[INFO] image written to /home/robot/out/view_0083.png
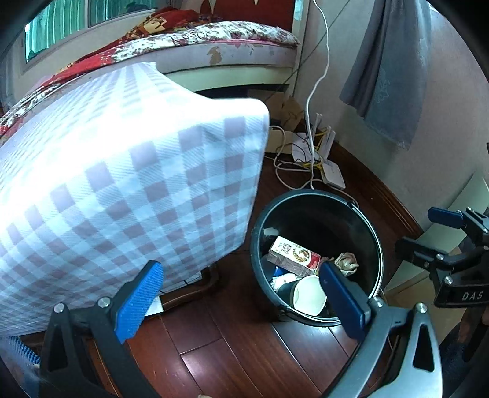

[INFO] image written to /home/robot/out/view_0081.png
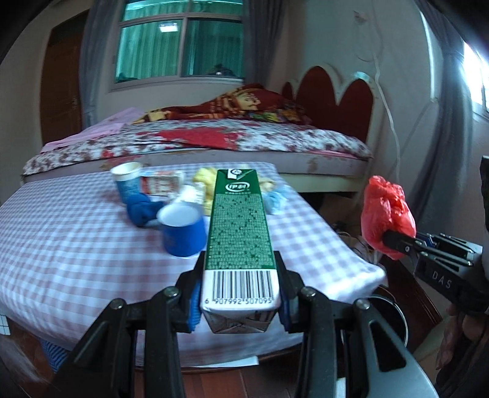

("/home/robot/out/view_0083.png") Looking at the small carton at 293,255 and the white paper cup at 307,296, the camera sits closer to the white paper cup.
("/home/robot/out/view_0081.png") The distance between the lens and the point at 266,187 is 417 mm.
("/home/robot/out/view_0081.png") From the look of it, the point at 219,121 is 1051 mm from the camera.
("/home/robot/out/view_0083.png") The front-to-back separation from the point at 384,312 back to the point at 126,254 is 84 mm.
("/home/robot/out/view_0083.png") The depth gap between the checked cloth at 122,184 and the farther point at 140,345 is 236 mm.
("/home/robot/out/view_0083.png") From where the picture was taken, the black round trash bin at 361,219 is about 299 mm away.
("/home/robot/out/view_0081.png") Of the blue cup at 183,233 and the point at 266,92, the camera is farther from the point at 266,92.
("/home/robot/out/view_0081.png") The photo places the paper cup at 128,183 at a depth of 331 mm.
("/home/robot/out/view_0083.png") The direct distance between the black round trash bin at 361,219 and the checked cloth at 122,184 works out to 365 mm.
